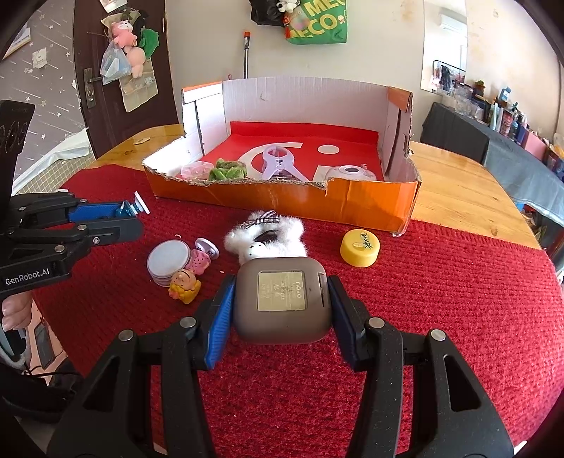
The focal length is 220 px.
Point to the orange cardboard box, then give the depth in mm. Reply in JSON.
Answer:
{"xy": [282, 204], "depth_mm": 177}

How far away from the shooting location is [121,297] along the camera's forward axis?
0.123m

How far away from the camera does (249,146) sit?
1.045 ft

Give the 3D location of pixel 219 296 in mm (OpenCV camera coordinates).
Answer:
(-27, 29, 90)

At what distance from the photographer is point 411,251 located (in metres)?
0.151

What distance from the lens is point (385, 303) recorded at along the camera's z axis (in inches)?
4.76

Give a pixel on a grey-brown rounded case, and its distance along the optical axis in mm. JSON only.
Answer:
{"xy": [282, 299], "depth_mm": 93}

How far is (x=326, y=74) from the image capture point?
41.40 inches

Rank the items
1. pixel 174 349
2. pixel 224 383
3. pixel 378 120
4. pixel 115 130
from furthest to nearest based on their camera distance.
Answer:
1. pixel 115 130
2. pixel 378 120
3. pixel 224 383
4. pixel 174 349

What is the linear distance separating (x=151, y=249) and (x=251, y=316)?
124 mm

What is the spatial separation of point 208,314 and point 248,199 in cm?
12.1

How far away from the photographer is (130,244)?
0.542 feet

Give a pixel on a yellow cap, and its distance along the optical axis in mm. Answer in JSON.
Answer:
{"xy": [360, 247], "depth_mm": 142}

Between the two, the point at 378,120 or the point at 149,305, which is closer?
the point at 149,305

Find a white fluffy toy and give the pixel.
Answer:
[266,240]

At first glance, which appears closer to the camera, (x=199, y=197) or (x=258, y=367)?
(x=258, y=367)

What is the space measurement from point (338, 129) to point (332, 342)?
30.2cm

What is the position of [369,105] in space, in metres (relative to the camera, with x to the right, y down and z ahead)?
(0.130, -0.184, 0.262)

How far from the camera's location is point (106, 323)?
4.16 inches

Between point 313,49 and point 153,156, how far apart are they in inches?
52.27

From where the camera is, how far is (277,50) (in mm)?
999

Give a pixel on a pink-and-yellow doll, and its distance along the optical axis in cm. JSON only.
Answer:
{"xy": [187, 282], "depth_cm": 12.4}
